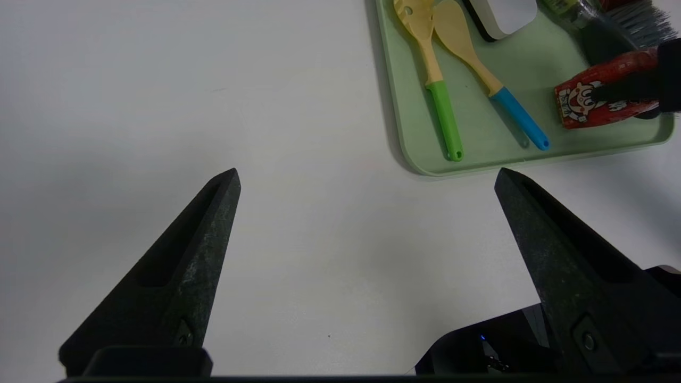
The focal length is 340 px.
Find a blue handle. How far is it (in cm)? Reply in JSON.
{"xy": [502, 97], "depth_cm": 34.0}
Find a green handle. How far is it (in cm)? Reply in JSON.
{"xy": [436, 86], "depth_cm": 31.8}
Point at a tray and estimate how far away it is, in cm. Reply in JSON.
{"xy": [535, 59], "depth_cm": 37.2}
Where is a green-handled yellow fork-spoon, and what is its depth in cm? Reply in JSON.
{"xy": [419, 31], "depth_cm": 31.8}
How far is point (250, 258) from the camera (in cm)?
27.2
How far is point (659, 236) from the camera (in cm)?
40.3
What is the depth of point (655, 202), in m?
0.406
